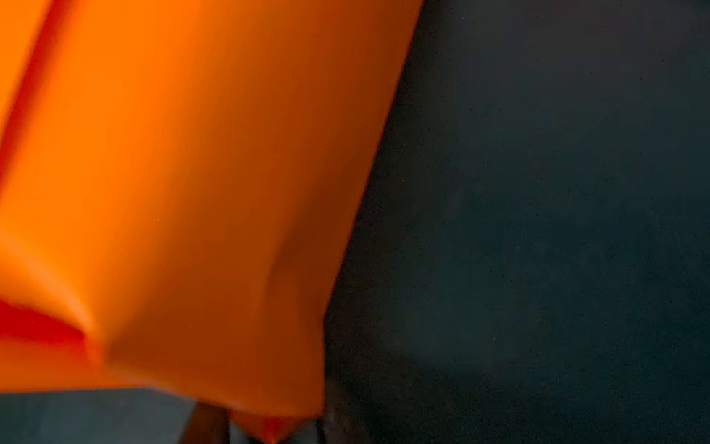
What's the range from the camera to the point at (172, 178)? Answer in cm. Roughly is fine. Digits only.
5
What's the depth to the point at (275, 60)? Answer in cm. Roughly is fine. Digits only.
6
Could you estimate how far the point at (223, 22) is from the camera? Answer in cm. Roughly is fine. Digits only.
6
